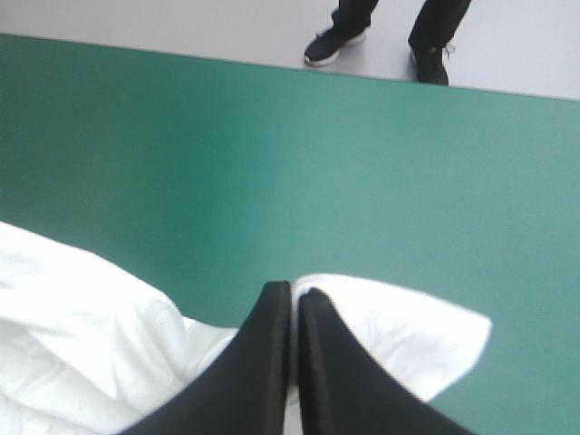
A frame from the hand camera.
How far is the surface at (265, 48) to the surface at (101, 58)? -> 47.0 inches
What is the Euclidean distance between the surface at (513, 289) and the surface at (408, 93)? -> 10.7 inches
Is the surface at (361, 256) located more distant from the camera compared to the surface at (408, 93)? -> No
